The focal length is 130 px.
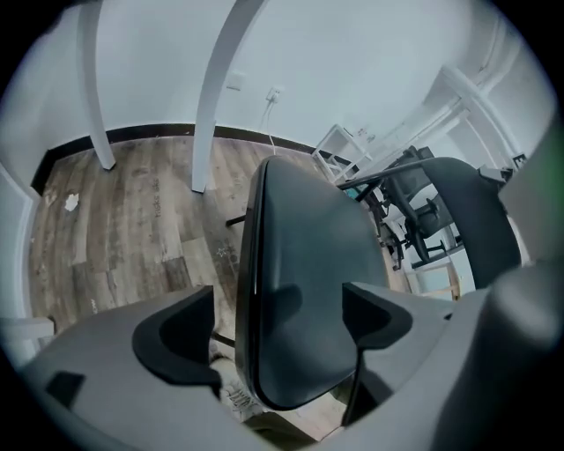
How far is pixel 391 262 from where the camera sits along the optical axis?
56.34 inches

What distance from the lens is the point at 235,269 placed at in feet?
1.636

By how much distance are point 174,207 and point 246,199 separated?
1.100 feet

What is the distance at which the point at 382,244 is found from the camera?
4.489 ft

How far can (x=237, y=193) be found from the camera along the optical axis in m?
0.654

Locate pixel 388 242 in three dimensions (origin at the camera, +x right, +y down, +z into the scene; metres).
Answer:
(1.417, 0.254, 1.480)

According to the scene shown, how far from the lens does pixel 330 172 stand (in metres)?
1.228

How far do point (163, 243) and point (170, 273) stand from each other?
0.113 meters

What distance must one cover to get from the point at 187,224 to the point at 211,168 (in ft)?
1.110

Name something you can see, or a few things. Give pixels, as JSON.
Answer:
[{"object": "seat", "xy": [304, 264]}]

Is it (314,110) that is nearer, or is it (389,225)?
(314,110)

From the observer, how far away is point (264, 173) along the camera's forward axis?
0.633 ft

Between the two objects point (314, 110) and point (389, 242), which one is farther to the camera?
point (389, 242)

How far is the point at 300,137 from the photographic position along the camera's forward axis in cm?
107.6

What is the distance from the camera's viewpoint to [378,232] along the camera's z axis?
1.294 metres

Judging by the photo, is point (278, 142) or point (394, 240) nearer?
point (278, 142)

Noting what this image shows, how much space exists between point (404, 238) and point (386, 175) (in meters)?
2.053

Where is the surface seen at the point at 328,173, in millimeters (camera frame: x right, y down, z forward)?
(496, -529, 1318)
